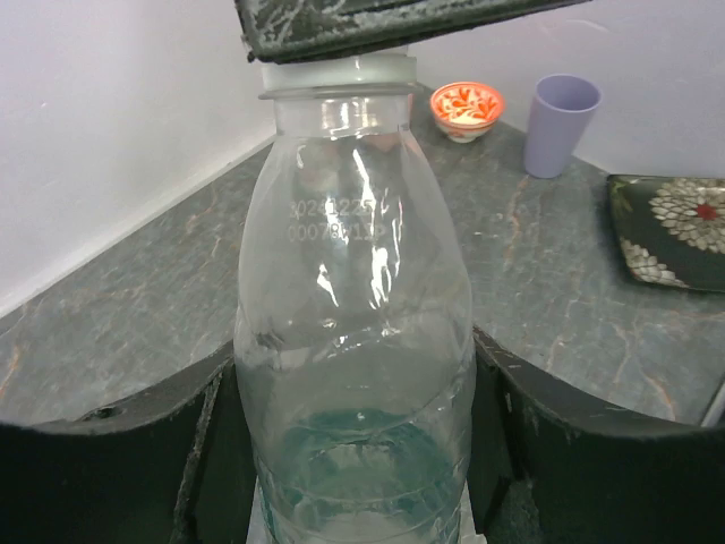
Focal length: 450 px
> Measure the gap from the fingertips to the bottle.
Approximately 6.7 centimeters.
